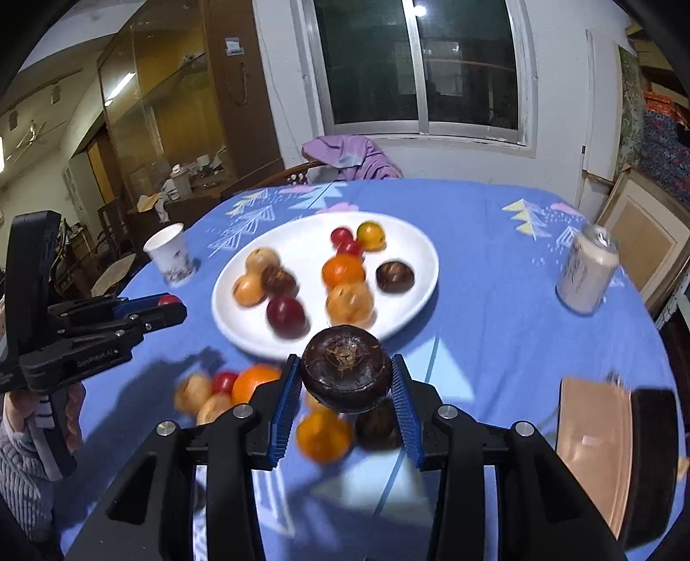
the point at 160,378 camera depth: 0.235 m
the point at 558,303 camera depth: 0.238 m
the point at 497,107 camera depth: 0.934 m
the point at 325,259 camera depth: 0.348 m
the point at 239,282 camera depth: 0.281 m
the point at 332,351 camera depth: 0.118 m
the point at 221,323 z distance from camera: 0.238 m
